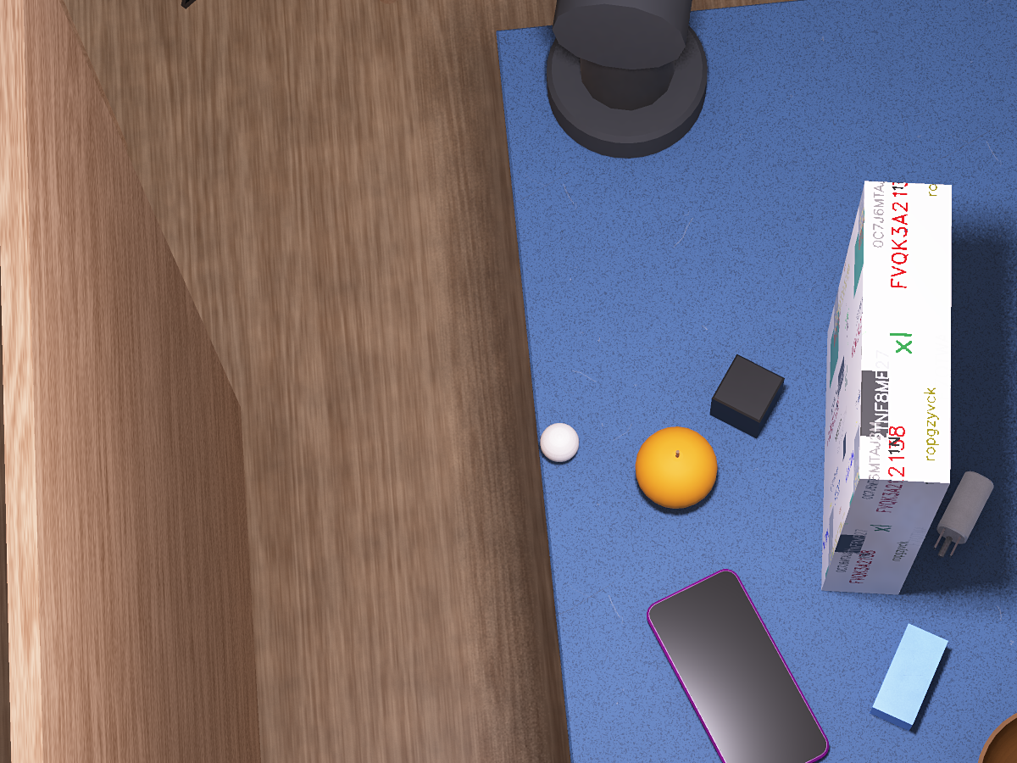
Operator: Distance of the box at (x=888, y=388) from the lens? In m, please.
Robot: 1.5
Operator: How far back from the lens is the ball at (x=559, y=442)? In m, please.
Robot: 1.7
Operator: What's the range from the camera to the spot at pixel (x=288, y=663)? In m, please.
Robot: 2.6
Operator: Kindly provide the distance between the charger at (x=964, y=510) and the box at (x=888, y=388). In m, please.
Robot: 0.3
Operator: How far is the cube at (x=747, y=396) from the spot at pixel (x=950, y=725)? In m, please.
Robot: 0.3
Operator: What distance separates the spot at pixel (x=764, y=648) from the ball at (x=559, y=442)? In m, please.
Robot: 0.2
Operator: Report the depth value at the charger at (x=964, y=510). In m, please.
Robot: 1.7
